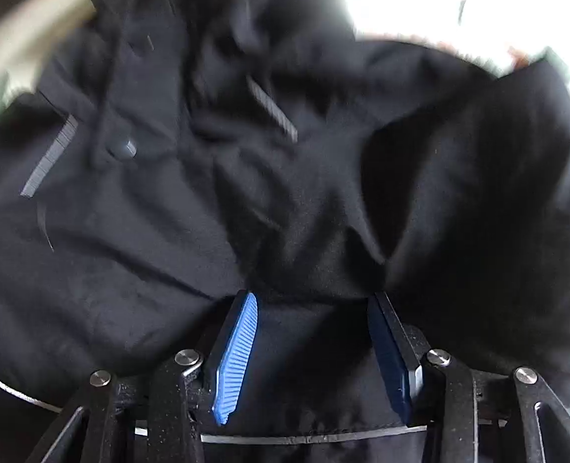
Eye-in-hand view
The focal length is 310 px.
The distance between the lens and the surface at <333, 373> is 0.118 m.
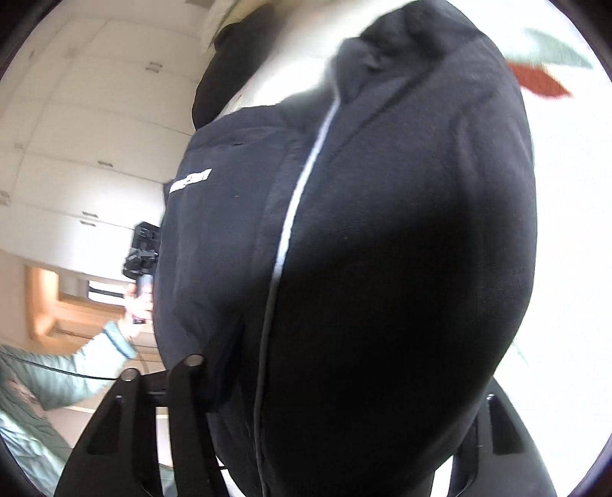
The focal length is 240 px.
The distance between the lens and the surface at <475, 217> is 0.084 m.
